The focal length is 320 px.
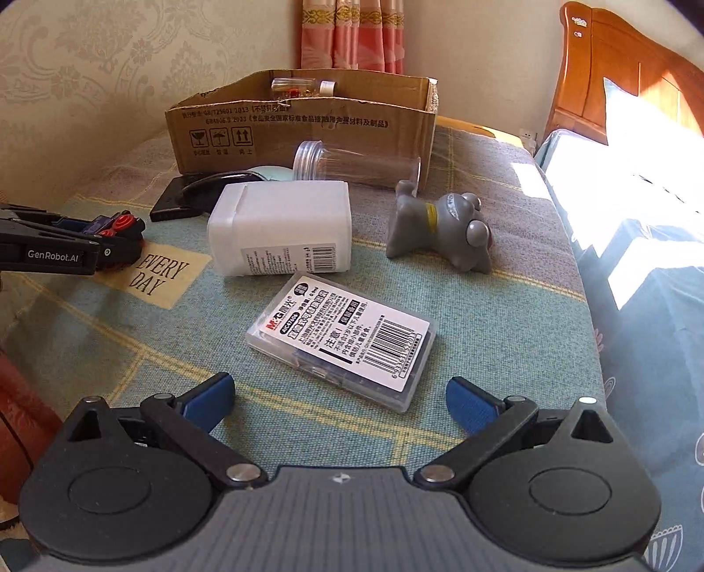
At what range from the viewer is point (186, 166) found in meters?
0.290

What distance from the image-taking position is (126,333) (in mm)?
169

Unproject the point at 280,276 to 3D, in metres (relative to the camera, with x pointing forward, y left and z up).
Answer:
(0.203, 0.038, 0.016)

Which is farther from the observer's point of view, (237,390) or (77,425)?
(237,390)

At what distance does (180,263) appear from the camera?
0.696ft

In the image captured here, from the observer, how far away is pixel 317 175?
0.726ft

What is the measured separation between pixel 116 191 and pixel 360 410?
0.348 metres

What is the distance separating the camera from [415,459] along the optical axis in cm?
12.9

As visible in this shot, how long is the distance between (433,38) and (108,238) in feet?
4.754

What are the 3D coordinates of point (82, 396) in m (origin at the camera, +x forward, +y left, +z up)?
(0.139, 0.148, -0.054)

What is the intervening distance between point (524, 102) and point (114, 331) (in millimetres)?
1591

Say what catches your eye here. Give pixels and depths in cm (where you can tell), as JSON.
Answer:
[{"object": "grey toy", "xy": [445, 231], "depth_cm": 19.2}, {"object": "white jar", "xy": [282, 227], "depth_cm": 17.5}, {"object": "clear case", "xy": [343, 341]}]

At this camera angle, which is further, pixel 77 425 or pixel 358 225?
pixel 358 225

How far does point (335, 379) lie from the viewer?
0.486ft

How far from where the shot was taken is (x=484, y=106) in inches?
45.59

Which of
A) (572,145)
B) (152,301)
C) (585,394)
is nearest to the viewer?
(585,394)

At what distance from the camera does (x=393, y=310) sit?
0.564ft

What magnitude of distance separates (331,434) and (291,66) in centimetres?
99.0
